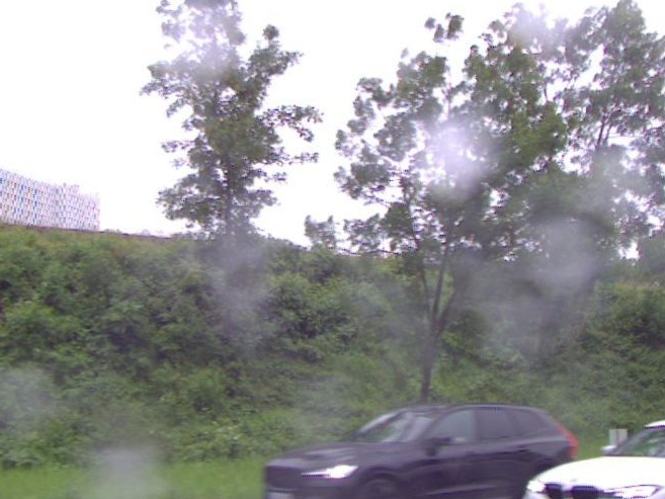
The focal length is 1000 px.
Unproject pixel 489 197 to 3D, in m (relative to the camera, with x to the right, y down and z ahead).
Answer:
(2.69, -0.83, 17.90)

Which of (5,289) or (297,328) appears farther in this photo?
(297,328)

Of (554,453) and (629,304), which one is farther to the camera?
(629,304)

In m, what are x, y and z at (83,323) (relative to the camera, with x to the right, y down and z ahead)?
(-6.42, 1.79, 25.17)

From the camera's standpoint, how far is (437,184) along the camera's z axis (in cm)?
1795

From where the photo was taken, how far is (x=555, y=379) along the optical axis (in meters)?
30.6

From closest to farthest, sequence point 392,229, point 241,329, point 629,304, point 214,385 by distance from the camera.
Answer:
point 392,229 < point 214,385 < point 241,329 < point 629,304

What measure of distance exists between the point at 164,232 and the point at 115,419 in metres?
11.8

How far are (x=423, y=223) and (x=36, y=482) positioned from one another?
30.1ft

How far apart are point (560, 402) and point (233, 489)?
15.4 m

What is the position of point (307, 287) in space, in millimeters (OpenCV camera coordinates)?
(-840, 1173, 31465)

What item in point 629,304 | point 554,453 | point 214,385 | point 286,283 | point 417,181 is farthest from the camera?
point 629,304

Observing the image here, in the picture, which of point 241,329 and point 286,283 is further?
point 286,283

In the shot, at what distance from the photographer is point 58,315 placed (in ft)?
79.9

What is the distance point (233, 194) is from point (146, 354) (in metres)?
4.89

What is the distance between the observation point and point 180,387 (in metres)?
22.6

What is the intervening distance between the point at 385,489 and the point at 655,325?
93.7 feet

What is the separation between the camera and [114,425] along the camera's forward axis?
65.2 feet

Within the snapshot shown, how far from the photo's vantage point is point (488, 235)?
19390 millimetres

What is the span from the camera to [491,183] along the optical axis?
837 inches

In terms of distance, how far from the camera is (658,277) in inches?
1750

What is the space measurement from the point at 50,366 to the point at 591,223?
1274cm

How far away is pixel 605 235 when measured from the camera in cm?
2039
